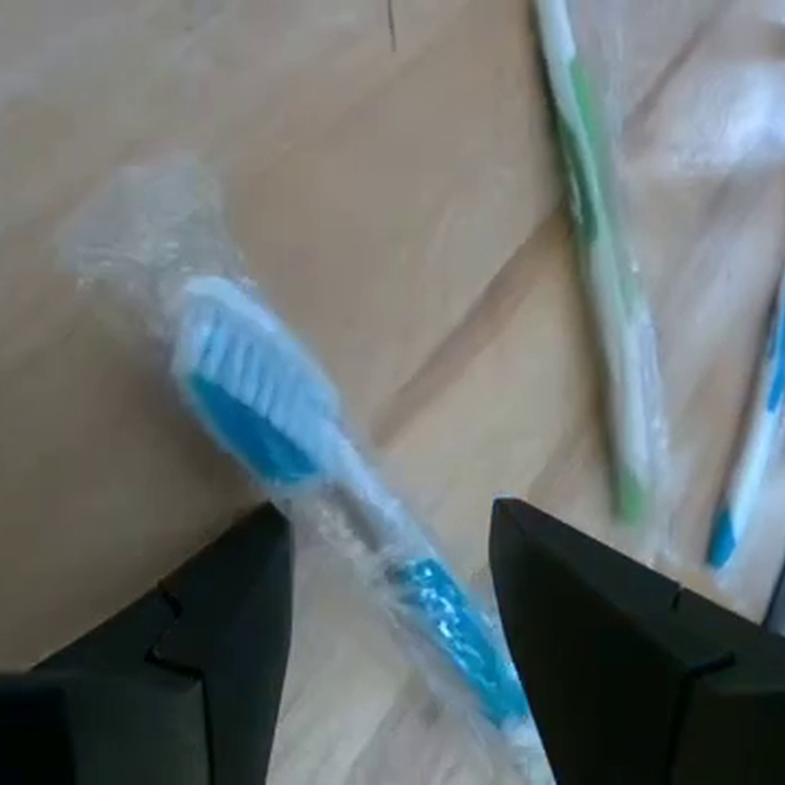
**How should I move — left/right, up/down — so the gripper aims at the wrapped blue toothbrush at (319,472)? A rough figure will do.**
Left 1 cm / up 1 cm.

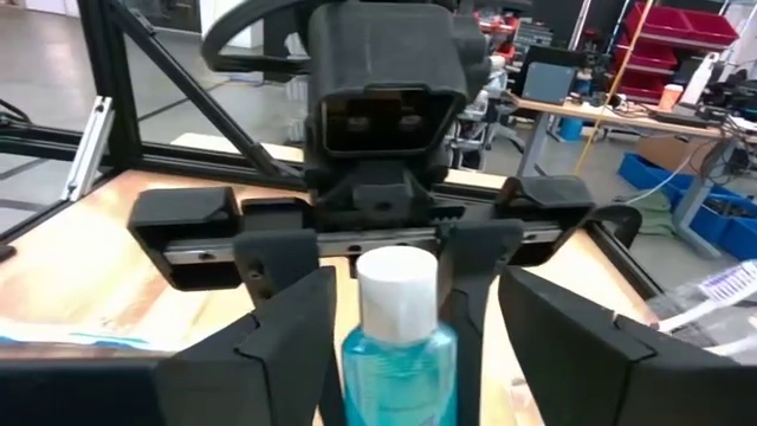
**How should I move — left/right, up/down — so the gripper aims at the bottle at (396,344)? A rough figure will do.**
Left 1 cm / down 1 cm.

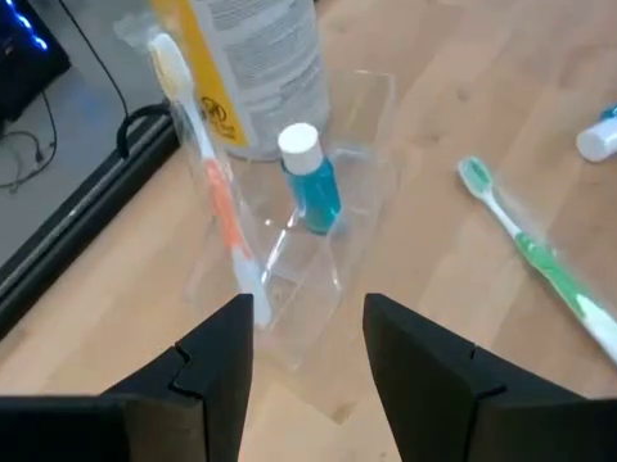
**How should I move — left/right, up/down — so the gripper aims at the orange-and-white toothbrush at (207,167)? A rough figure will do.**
Left 4 cm / up 1 cm.

